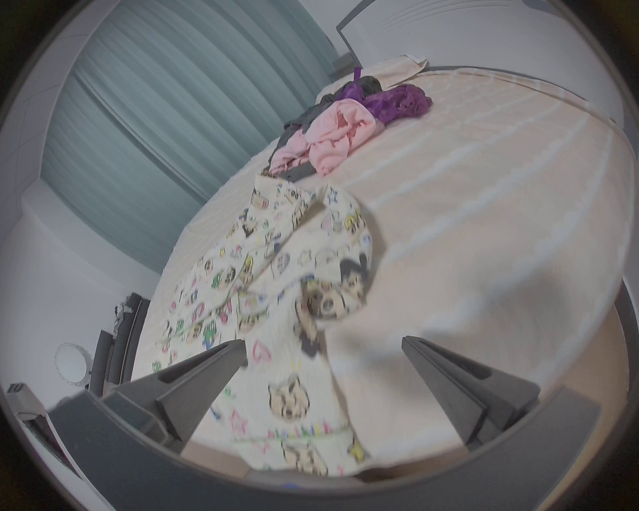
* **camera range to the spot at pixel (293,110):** 115.3 cm
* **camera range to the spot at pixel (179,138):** 104.1 cm
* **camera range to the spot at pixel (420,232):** 15.4 cm
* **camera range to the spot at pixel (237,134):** 118.5 cm
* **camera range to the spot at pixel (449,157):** 17.7 cm
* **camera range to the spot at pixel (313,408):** 11.1 cm
